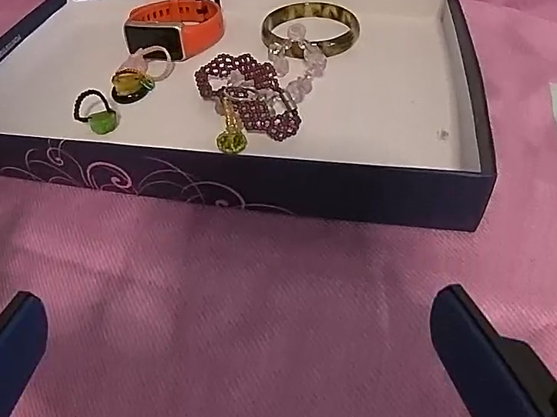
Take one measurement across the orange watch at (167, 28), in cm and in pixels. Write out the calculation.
Actual size: about 6.3 cm
Opposite edges: (124, 31), (223, 26)
Size in pixels = sqrt((223 - 124)^2 + (31 - 26)^2) = 99 px
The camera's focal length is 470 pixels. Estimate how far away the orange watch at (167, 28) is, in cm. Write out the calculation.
Distance from the camera = focal length * actual size / size in pixels = 470 * 6.3 / 99 = 29.9 cm
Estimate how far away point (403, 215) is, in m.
0.17
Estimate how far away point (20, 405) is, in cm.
13.9
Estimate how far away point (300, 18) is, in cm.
31.1
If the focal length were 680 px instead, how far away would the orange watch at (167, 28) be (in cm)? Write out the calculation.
Distance from the camera = focal length * actual size / size in pixels = 680 * 6.3 / 99 = 43.3 cm
